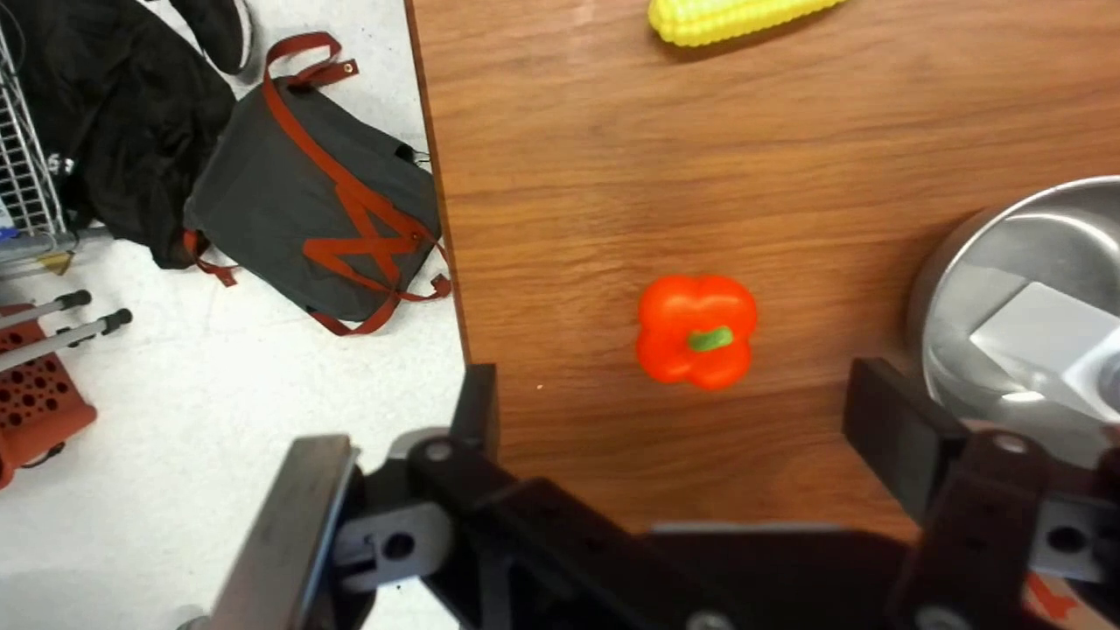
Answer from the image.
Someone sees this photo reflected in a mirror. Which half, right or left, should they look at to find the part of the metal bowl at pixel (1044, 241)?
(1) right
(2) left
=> 2
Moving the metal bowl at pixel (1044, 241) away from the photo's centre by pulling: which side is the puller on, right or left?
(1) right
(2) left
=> 1
